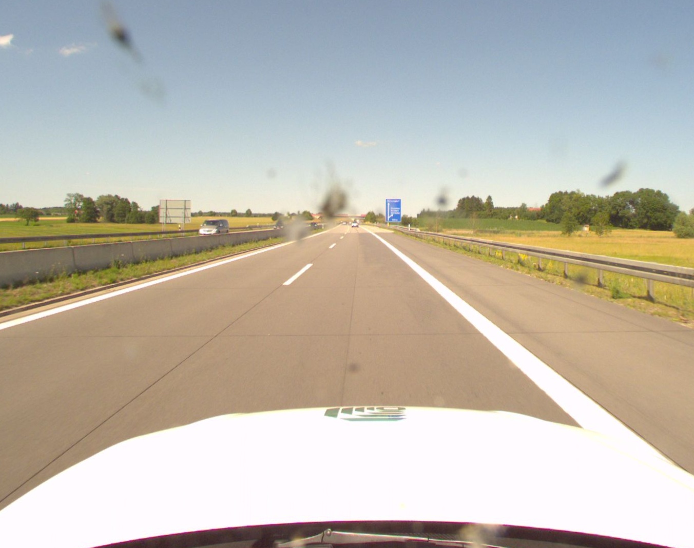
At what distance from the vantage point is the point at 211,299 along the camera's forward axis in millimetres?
10267

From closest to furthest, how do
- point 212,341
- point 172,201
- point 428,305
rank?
1. point 212,341
2. point 428,305
3. point 172,201

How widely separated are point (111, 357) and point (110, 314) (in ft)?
10.4

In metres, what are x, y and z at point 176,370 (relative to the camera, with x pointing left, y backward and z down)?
(1.76, -5.37, 0.97)

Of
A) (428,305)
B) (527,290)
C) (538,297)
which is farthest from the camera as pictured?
(527,290)

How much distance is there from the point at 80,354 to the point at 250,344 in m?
1.99

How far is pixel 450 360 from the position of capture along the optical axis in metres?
5.55

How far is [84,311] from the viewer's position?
909cm

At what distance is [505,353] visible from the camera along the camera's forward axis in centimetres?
576

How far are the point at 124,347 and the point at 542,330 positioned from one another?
5491 mm

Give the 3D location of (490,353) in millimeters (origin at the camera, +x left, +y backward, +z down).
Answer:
(-1723, -6037, 923)

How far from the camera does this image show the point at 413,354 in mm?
5869

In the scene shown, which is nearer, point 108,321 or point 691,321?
point 691,321

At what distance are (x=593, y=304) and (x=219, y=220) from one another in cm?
4725

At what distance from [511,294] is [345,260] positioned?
10565 millimetres

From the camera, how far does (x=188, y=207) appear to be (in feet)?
196

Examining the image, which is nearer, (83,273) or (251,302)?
(251,302)

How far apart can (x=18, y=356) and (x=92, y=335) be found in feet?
3.96

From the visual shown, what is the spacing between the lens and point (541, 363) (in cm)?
535

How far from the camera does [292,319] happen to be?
802 cm

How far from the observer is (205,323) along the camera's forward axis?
775 centimetres

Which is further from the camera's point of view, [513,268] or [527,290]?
[513,268]

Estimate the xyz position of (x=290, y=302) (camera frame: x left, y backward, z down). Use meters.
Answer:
(1.09, -9.74, 0.52)
